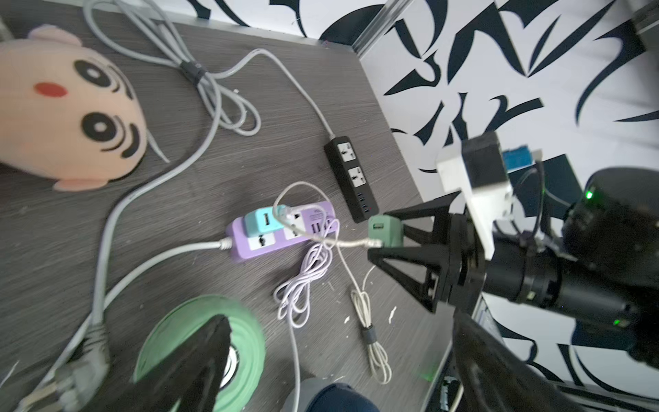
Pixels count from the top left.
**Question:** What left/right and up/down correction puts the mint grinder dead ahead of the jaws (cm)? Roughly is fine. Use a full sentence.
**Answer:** Before approaching the mint grinder, the arm must first move 7 cm to the left and 9 cm down.

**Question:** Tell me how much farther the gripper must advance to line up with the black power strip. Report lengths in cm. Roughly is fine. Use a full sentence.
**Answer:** Projected onto the approach axis, the distance from the fingertips to the black power strip comes to 35 cm.

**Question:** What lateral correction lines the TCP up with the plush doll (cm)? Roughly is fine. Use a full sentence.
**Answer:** For the fingers to line up with the plush doll, the hand should shift 20 cm to the left.

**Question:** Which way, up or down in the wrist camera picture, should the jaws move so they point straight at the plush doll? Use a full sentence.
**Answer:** To face the plush doll head-on, the arm should shift in its camera frame up.

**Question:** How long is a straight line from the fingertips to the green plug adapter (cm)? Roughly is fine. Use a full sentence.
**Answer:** The Euclidean distance from the gripper fingertips to the green plug adapter is 15 cm.

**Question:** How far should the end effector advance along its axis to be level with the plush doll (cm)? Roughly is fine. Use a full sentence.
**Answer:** The fingertips would come level with the plush doll after a forward move of 12 cm.

